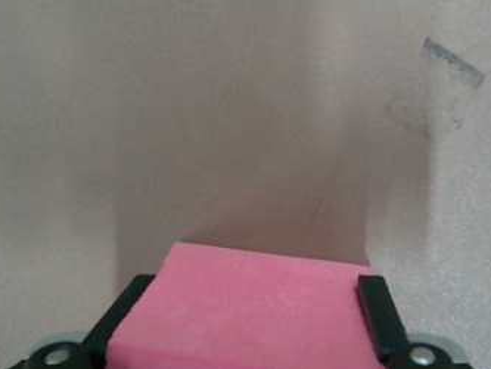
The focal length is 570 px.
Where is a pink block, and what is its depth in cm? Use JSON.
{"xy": [241, 357], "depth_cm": 11.1}
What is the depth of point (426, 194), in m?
0.164
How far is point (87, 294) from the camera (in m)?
0.174
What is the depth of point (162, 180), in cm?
16.8
